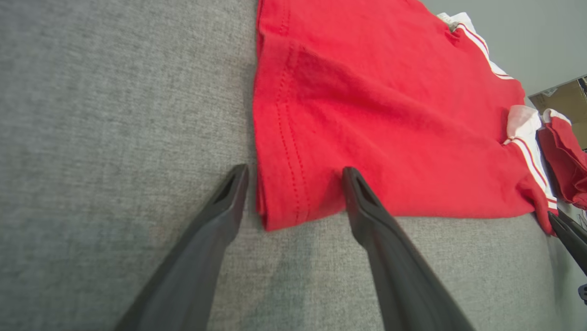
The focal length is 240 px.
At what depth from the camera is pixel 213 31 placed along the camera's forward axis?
0.354 feet

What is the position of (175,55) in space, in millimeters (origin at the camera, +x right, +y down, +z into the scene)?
(-49, -46, 96)

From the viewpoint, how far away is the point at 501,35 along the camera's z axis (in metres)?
0.621

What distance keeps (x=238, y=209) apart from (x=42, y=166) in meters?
0.062

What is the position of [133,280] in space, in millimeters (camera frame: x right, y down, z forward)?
(-51, 37, 73)

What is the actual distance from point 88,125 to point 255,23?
9.0 cm

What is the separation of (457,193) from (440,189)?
0.023 metres

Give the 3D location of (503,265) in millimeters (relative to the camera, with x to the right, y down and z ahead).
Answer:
(180, 85, 201)

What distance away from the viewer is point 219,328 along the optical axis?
8.4 centimetres

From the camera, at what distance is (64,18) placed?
0.078m

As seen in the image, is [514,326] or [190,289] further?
[514,326]

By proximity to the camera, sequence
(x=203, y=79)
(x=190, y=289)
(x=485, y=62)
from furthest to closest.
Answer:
(x=485, y=62), (x=203, y=79), (x=190, y=289)

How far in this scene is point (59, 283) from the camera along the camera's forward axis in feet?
0.209

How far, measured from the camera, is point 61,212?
0.067 meters

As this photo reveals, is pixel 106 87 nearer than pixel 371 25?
Yes

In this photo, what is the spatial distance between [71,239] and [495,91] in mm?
407

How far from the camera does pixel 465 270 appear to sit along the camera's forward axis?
0.168 metres

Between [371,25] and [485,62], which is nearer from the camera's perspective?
[371,25]

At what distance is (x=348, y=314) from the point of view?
4.48 inches

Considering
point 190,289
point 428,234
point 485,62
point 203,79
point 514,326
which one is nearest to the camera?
point 190,289

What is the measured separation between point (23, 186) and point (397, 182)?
16.2 centimetres

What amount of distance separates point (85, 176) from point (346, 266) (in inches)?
4.45

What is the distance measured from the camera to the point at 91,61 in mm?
80
